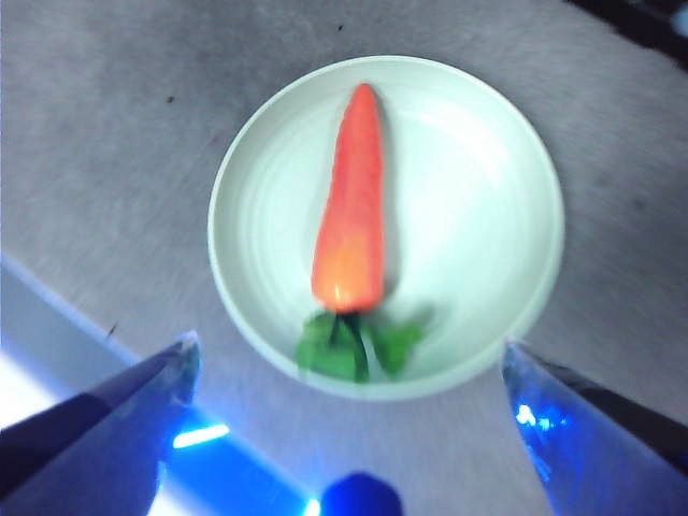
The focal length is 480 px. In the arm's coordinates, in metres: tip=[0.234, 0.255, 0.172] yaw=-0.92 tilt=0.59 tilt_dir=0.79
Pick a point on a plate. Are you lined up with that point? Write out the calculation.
Plate: at (474, 210)
Spot straight below the gripper: (372, 355)
Offset right in the image ≈ 0.061 m
Offset up in the image ≈ 0.085 m
Image right, in the arm's axes = (cos(yaw), sin(yaw)) = (cos(-0.92), sin(-0.92)) = (0.606, -0.796)
Image up, in the arm's axes = (-sin(yaw), cos(yaw)) = (0.796, 0.606)
Move = offset right × image right + offset up × image up = 0.061 × (0.606, -0.796) + 0.085 × (0.796, 0.606) = (0.105, 0.003) m
New position = tip + move = (0.234, 0.255) + (0.105, 0.003) = (0.339, 0.258) m
Length of the move = √(0.105² + 0.003²) = 0.105 m
Lined up (within 0.02 m)? 0.105 ≥ 0.02, so no
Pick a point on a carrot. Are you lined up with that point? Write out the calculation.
Carrot: at (349, 247)
Spot straight below the gripper: (372, 355)
Offset right in the image ≈ -0.010 m
Offset up in the image ≈ 0.054 m
Image right, in the arm's axes = (cos(yaw), sin(yaw)) = (cos(-0.92), sin(-0.92)) = (0.606, -0.796)
Image up, in the arm's axes = (-sin(yaw), cos(yaw)) = (0.796, 0.606)
Move = offset right × image right + offset up × image up = -0.010 × (0.606, -0.796) + 0.054 × (0.796, 0.606) = (0.037, 0.041) m
New position = tip + move = (0.234, 0.255) + (0.037, 0.041) = (0.271, 0.296) m
Length of the move = √(0.037² + 0.041²) = 0.055 m
Lined up (within 0.02 m)? 0.055 ≥ 0.02, so no
